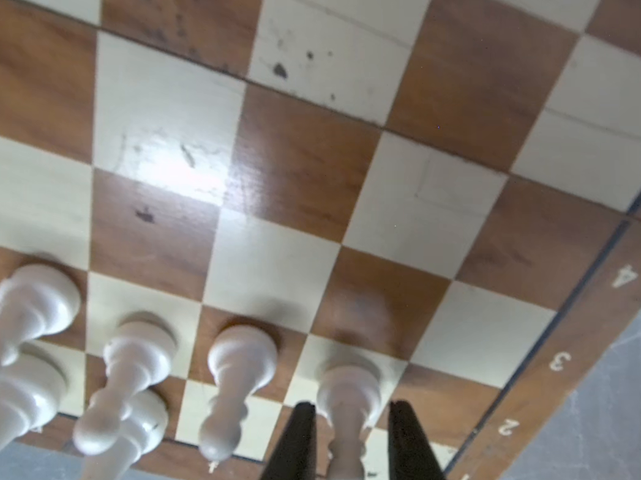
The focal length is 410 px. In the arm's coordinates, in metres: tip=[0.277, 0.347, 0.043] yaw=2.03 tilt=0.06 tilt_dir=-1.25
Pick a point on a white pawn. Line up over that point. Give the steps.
White pawn: pixel (351, 385)
Spot straight below the gripper: (347, 423)
Error right in the picture ≈ 0.000 m
Error up in the picture ≈ 0.003 m
Picture right, in the arm's axes = (cos(yaw), sin(yaw)) = (cos(2.03), sin(2.03)) = (-0.443, 0.896)
Picture up, in the arm's axes = (-sin(yaw), cos(yaw)) = (-0.896, -0.443)
Move = error right × picture right + error up × picture up = 0.000 × (-0.443, 0.896) + 0.003 × (-0.896, -0.443) = (-0.003, -0.001) m
Target = tip + move = (0.277, 0.347) + (-0.003, -0.001) = (0.274, 0.346) m
Length of the move = √((-0.003)² + (-0.001)²) = 0.003 m
Already lined up (within 0.02 m)? 0.003 < 0.02, so yes
